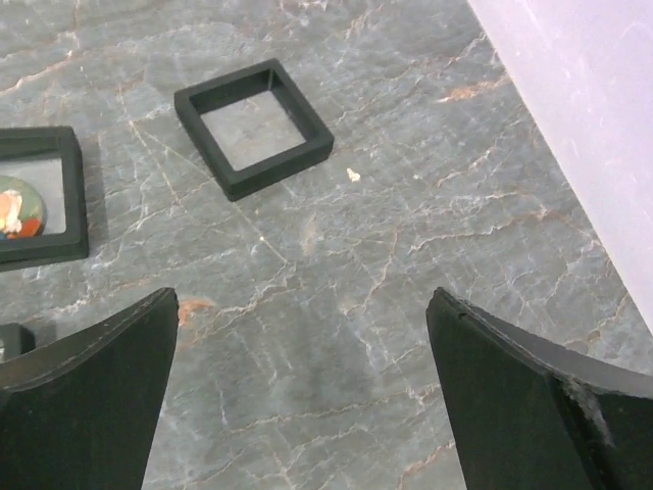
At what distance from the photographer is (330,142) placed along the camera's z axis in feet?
0.838

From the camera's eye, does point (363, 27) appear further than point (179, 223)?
Yes

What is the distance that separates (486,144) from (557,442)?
26.1 centimetres

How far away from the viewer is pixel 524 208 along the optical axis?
0.290m

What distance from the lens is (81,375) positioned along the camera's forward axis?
8.3 centimetres

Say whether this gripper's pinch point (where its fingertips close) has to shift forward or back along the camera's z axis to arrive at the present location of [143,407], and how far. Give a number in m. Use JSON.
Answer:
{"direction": "back", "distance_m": 0.035}

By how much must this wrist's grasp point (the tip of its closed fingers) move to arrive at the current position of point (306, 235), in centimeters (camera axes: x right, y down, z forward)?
(-0.3, -2.3, 10.0)

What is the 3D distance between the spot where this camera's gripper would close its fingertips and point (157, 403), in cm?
5.5

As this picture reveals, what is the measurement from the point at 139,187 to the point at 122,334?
0.159 m

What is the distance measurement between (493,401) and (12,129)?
0.807 feet

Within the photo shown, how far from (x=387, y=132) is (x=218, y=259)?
0.140 m

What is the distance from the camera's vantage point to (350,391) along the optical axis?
0.722 ft

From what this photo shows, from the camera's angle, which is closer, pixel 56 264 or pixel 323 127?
pixel 56 264

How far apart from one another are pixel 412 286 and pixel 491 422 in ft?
0.496

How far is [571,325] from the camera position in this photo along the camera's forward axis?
0.859ft

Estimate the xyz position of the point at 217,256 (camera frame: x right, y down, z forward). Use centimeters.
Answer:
(-5.8, 0.6, 23.4)

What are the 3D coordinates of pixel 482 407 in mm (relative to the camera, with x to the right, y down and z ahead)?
(37, 39, 106)

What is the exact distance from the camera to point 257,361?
0.710 ft

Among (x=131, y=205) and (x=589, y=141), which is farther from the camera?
(x=589, y=141)

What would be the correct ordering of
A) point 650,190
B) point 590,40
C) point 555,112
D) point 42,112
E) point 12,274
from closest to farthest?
point 12,274, point 42,112, point 650,190, point 590,40, point 555,112

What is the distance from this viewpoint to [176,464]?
19.1 centimetres

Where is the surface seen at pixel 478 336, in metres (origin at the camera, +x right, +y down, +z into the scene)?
(0.036, 0.022, 0.108)

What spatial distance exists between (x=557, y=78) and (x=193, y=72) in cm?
25.8

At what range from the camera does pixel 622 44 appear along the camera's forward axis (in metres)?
0.281

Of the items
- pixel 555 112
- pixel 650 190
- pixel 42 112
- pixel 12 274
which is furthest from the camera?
pixel 555 112

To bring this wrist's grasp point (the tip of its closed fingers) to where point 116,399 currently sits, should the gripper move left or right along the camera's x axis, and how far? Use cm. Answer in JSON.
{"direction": "left", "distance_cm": 4.0}

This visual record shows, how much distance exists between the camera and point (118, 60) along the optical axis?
271 millimetres
